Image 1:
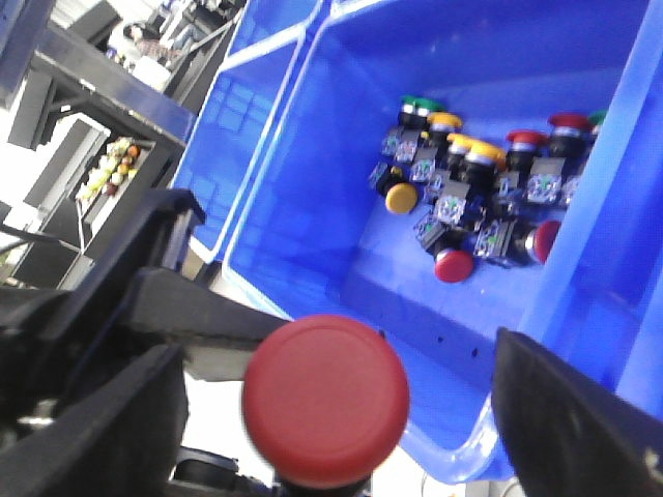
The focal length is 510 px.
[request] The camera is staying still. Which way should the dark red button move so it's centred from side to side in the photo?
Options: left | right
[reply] left
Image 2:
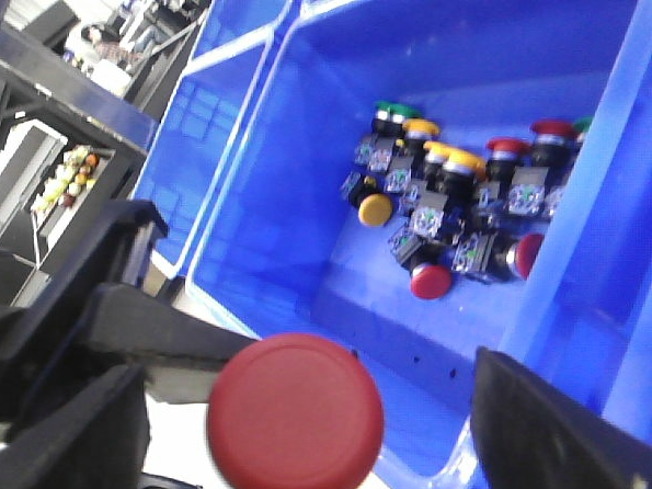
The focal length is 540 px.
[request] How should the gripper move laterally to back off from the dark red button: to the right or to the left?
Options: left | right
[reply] left
